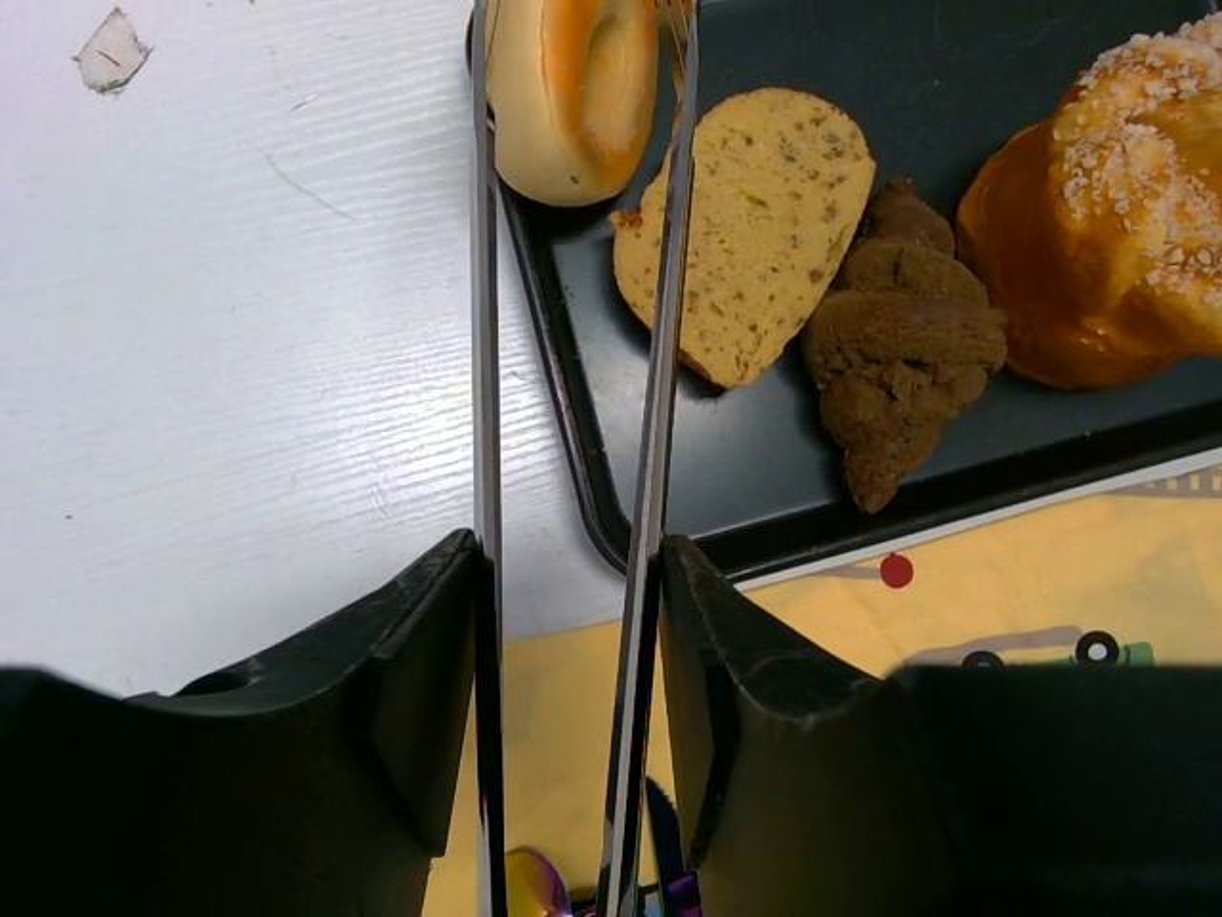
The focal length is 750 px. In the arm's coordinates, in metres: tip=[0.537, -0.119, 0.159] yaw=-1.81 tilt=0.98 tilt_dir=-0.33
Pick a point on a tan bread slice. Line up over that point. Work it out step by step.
Tan bread slice: pixel (783, 157)
Where the gripper would land: (537, 542)
Offset right in the picture ≈ 0.088 m
Offset up in the picture ≈ 0.142 m
Picture right, in the arm's axes = (cos(yaw), sin(yaw)) = (cos(-1.81), sin(-1.81)) = (-0.237, -0.972)
Picture up, in the arm's axes = (-sin(yaw), cos(yaw)) = (0.972, -0.237)
Move = offset right × picture right + offset up × picture up = 0.088 × (-0.237, -0.972) + 0.142 × (0.972, -0.237) = (0.117, -0.119) m
Goal = tip + move = (0.537, -0.119) + (0.117, -0.119) = (0.654, -0.238) m
Distance to move = √(0.117² + (-0.119)²) = 0.167 m
Lined up to begin with (within 0.02 m)? 0.167 ≥ 0.02, so no
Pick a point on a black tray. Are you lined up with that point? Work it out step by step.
Black tray: pixel (940, 81)
Where the gripper would land: (537, 542)
Offset right in the picture ≈ 0.165 m
Offset up in the picture ≈ 0.190 m
Picture right, in the arm's axes = (cos(yaw), sin(yaw)) = (cos(-1.81), sin(-1.81)) = (-0.237, -0.972)
Picture up, in the arm's axes = (-sin(yaw), cos(yaw)) = (0.972, -0.237)
Move = offset right × picture right + offset up × picture up = 0.165 × (-0.237, -0.972) + 0.190 × (0.972, -0.237) = (0.146, -0.205) m
Goal = tip + move = (0.537, -0.119) + (0.146, -0.205) = (0.683, -0.324) m
Distance to move = √(0.146² + (-0.205)²) = 0.252 m
Lined up (within 0.02 m)? 0.252 ≥ 0.02, so no
